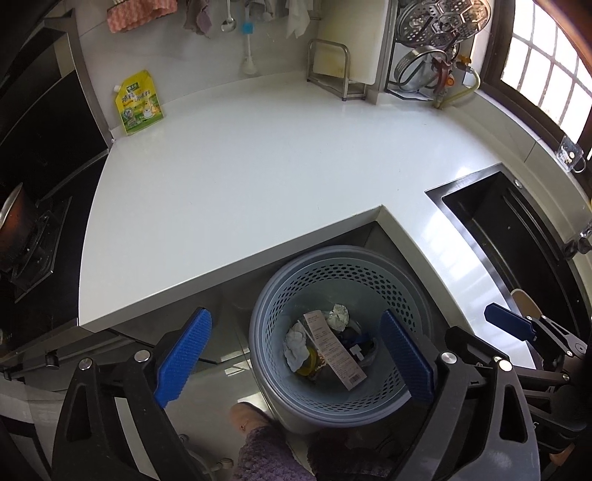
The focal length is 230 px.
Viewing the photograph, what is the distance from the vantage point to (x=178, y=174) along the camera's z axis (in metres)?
0.350

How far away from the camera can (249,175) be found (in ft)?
1.116

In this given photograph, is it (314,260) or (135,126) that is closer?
(314,260)

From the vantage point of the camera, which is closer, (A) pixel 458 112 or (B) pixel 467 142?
(B) pixel 467 142

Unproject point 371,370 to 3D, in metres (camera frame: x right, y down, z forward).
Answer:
(0.155, 0.251, 0.398)

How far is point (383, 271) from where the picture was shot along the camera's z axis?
348 mm

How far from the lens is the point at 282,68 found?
56.8cm

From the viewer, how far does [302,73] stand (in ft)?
1.980

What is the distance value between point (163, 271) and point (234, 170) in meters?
0.198

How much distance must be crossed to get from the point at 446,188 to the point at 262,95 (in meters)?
0.536

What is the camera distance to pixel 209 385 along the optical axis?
2.665ft

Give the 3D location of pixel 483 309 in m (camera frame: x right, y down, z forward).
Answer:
(0.252, 0.083, 0.218)

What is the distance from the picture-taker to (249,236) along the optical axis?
0.911 ft

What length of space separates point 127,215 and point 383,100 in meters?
0.684

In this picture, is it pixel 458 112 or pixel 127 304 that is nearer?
pixel 127 304

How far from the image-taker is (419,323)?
11.81 inches

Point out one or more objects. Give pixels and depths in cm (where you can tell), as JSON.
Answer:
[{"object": "yellow-green pouch", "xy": [139, 102], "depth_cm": 43.0}, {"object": "long paper package", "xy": [335, 348], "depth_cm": 42.8}, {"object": "metal rack", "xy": [333, 70], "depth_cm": 49.7}, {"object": "pan", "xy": [15, 226]}, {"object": "grey perforated trash basket", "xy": [333, 270], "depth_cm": 38.6}, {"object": "white counter", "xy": [259, 178], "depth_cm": 33.7}]

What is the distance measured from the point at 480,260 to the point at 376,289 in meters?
0.197
